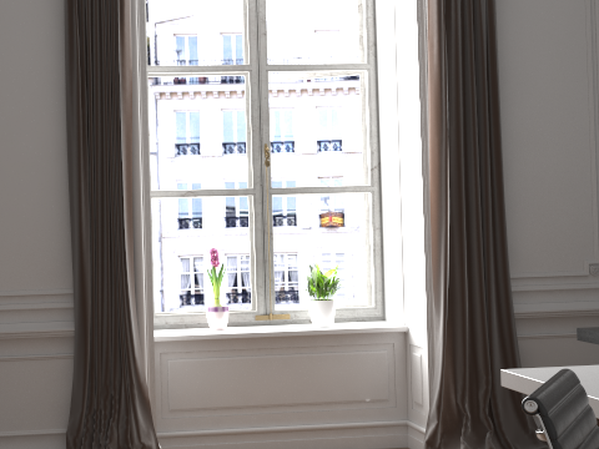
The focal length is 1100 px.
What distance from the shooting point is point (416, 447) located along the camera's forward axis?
6266 millimetres

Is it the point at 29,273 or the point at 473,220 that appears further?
the point at 473,220

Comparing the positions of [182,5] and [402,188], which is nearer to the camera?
[402,188]

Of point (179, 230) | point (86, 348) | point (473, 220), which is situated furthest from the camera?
point (179, 230)

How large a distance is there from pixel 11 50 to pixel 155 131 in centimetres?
371

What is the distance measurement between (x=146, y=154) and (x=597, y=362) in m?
2.72

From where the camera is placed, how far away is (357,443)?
633cm

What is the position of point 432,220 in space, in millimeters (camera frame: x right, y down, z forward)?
(697, -24, 5983)

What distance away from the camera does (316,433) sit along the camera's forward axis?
6.28 meters

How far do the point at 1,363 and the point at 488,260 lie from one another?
2605 millimetres

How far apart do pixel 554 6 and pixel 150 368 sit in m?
2.97

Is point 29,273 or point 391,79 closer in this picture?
point 29,273

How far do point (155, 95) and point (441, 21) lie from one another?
12.5ft

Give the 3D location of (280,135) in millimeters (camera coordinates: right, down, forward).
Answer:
(-170, -767, 9507)

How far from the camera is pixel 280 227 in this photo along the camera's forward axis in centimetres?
951

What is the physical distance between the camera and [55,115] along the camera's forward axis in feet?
18.4

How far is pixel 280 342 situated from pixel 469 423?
1105 millimetres

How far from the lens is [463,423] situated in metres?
5.91

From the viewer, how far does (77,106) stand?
18.1ft

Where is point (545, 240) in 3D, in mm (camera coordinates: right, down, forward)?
(1335, 84, 6245)

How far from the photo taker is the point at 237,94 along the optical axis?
9442 millimetres

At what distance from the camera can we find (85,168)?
220 inches

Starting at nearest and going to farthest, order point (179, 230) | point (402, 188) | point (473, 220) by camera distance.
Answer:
point (473, 220), point (402, 188), point (179, 230)
